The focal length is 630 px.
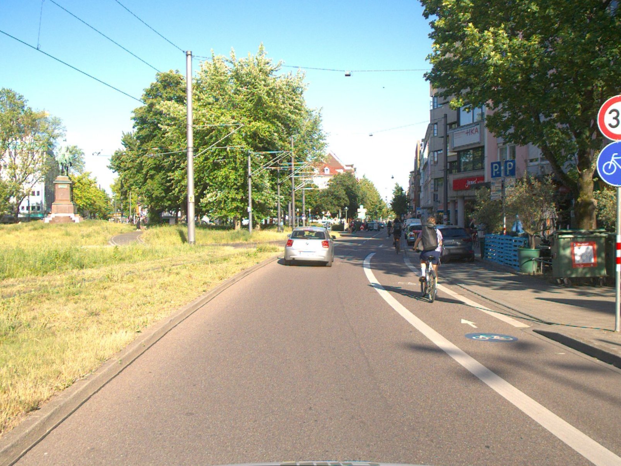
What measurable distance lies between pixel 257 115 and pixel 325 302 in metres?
43.2

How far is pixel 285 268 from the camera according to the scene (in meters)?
22.0

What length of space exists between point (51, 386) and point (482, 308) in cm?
903

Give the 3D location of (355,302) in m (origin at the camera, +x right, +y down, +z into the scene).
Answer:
(0.92, 1.36, 12.90)

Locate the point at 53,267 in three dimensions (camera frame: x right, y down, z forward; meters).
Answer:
(-7.89, 1.01, 19.05)

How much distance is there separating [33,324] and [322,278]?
34.4 ft

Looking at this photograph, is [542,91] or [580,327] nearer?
[580,327]

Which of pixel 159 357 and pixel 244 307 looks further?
pixel 244 307

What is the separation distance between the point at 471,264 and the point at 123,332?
58.8ft

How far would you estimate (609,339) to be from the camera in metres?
8.37

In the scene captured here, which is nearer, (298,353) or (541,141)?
(298,353)

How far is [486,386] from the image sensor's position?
244 inches

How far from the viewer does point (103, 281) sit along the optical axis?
15.4m

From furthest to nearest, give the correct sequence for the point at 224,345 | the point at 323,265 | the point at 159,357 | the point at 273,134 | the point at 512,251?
the point at 273,134 → the point at 323,265 → the point at 512,251 → the point at 224,345 → the point at 159,357

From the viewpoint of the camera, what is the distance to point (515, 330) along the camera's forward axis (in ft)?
31.7

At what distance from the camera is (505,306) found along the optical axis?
12675 mm

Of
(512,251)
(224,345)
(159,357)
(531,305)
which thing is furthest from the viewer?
(512,251)

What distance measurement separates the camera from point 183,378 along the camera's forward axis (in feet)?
20.3

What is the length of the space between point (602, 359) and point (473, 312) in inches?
165

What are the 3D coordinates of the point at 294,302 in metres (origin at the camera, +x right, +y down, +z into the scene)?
(-0.32, 1.33, 12.65)

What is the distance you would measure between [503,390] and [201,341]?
381cm

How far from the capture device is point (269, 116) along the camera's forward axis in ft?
178

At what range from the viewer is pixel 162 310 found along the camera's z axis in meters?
10.4
